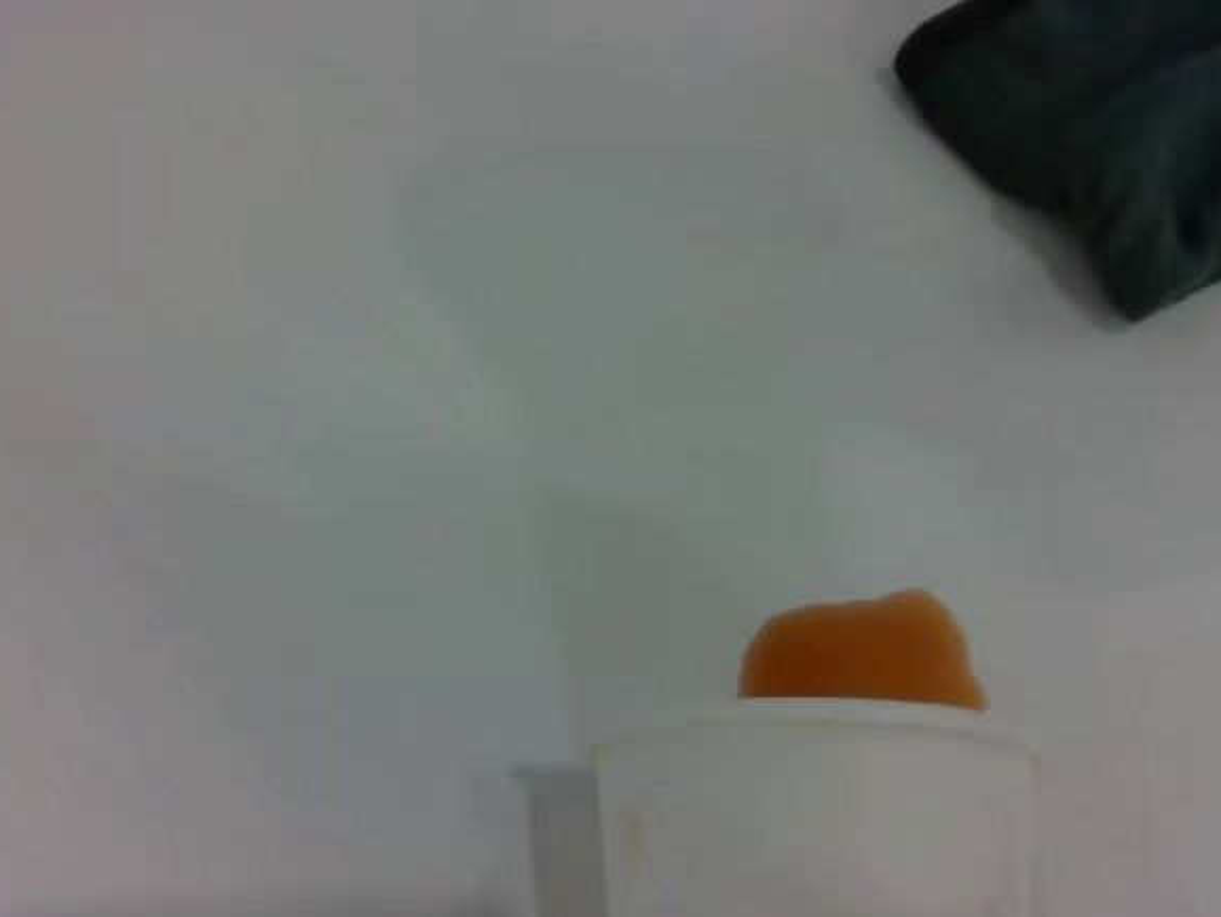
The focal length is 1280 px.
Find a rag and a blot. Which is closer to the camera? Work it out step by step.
Rag: pixel (1091, 127), depth ≈ 29.9 cm
Blot: pixel (860, 651), depth ≈ 25.8 cm
Comparison: 25.8 < 29.9
Closer: blot
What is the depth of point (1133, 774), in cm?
25.3
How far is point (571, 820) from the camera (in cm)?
24.4
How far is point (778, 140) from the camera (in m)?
0.322
